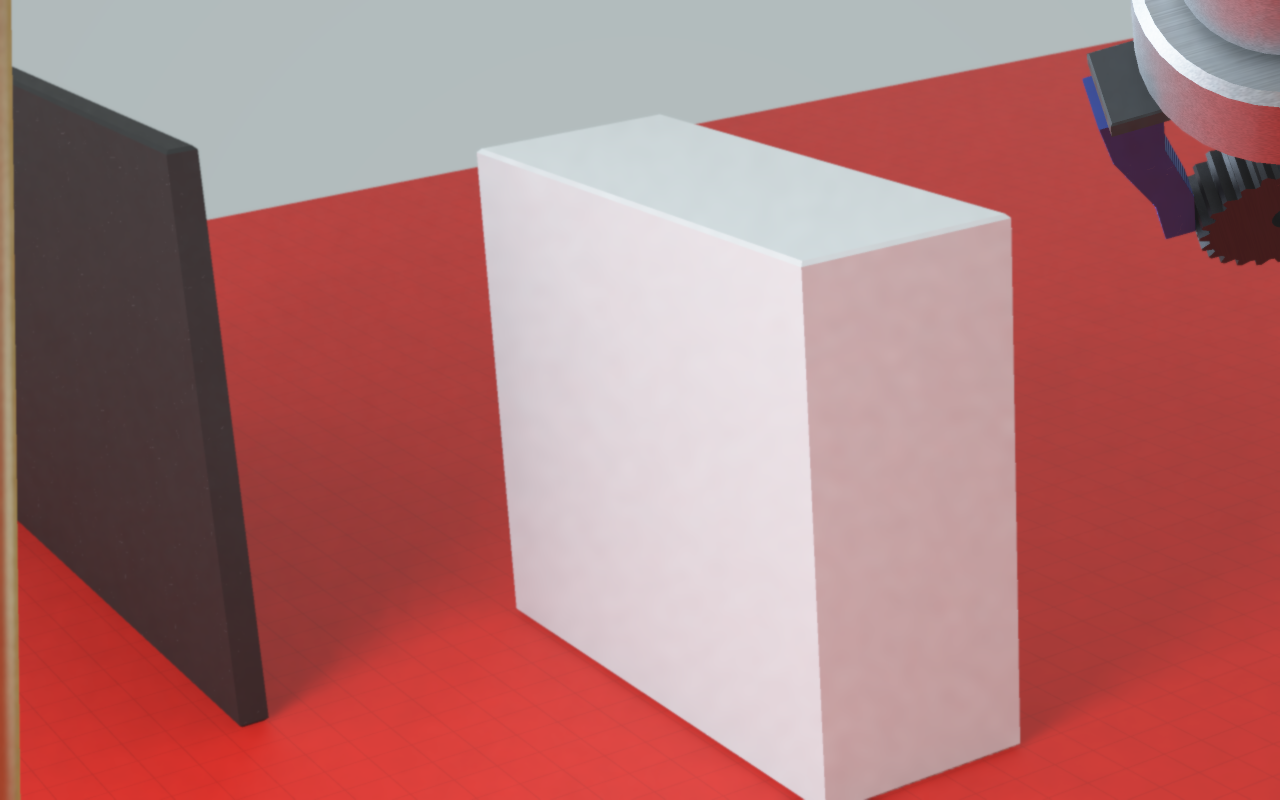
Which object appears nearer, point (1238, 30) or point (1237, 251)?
point (1238, 30)

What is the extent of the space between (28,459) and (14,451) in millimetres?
2929

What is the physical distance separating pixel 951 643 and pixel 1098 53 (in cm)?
180.9

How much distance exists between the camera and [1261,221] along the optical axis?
663 mm

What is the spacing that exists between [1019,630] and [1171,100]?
2180mm

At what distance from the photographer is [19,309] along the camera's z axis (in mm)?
2997

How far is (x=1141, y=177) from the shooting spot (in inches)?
24.95

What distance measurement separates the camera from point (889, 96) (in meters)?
5.36

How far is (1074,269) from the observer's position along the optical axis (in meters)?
4.03

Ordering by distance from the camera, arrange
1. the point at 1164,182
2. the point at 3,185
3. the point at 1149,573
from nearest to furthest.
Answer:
the point at 3,185 → the point at 1164,182 → the point at 1149,573

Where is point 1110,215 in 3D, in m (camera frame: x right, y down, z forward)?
(0.819, -0.321, 4.324)

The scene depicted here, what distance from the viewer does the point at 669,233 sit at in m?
2.36

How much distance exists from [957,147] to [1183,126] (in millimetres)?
4340

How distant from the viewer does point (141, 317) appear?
8.500ft

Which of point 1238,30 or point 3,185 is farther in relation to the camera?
point 1238,30

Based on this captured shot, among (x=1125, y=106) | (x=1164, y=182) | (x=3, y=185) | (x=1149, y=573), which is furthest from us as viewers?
(x=1149, y=573)

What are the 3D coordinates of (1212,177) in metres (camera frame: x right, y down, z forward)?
(0.152, -0.059, 0.659)

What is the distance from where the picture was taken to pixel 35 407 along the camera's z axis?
119.38 inches

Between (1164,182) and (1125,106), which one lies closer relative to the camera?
(1125,106)

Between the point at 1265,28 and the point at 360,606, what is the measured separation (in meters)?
2.42

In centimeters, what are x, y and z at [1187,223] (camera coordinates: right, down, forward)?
(14.6, -4.7, 66.3)

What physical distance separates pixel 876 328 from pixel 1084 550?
788 millimetres

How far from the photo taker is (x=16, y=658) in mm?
276
